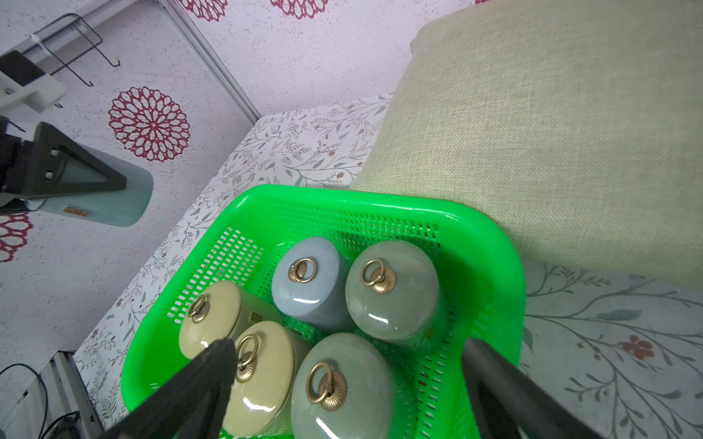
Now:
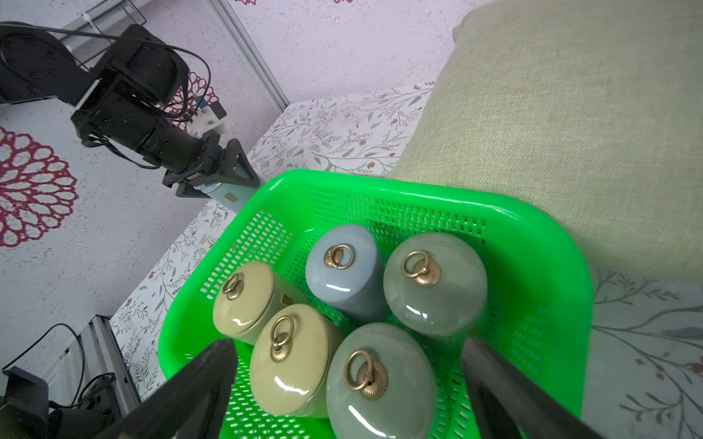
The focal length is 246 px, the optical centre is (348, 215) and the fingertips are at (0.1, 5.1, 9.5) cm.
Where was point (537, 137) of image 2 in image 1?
[475, 146]
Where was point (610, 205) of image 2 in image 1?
[539, 205]
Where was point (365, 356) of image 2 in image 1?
[325, 367]
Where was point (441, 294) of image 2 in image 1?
[398, 299]
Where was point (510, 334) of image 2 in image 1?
[469, 331]
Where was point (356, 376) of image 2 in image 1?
[317, 389]
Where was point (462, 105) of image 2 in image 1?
[412, 118]
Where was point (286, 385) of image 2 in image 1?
[253, 403]
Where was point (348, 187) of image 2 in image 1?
[312, 201]
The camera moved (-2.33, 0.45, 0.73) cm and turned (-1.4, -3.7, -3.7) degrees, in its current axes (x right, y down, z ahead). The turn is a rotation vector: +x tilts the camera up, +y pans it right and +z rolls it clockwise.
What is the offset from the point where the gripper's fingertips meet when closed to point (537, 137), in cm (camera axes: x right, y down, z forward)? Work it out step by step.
In image 1: (475, 146)
Lens distortion: small
Without the rotation = (475, 146) rotated by (1.4, 3.7, 3.7) degrees = (501, 146)
Shift in x = 501 − 537 = -36 px
Pixels from centre = 501 − 348 = 153 px
Depth = (focal length × move right − pixels from centre × move ahead) ÷ shift = (246 × (-2.33) − 153 × 0.73) ÷ (-36) = (-573.18 − 111.69) ÷ (-36) = -684.87 ÷ (-36) = 19.0 cm
Right of the camera ≈ 14.6 cm
Down from the camera ≈ -5.6 cm
From the fingertips = (right, down, depth) − fingertips = (14.6, -5.6, 19.0) − (0.1, 5.1, 9.5) = (14.5, -10.7, 9.5) cm
If I closed now, would that point be between the fingertips? no
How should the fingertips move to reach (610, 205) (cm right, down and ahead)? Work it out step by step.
In image 1: (539, 205)
Lens distortion: small
Without the rotation = (539, 205) rotated by (1.4, 3.7, 3.7) degrees = (566, 212)
Shift in x = 566 − 610 = -44 px
Pixels from centre = 566 − 348 = 218 px
Depth = (focal length × move right − pixels from centre × move ahead) ÷ shift = (246 × (-2.33) − 218 × 0.73) ÷ (-44) = (-573.18 − 159.14) ÷ (-44) = -732.32 ÷ (-44) = 16.6 cm
Right of the camera = (x − centre x) × depth ÷ focal length = (610 − 348) × 16.6 ÷ 246 = 17.7 cm
Down from the camera = (y − centre y) × depth ÷ focal length = (205 − 215) × 16.6 ÷ 246 = -0.7 cm
From the fingertips = (right, down, depth) − fingertips = (17.7, -0.7, 16.6) − (0.1, 5.1, 9.5) = (17.6, -5.8, 7.1) cm
If I closed now, would that point be between the fingertips? no
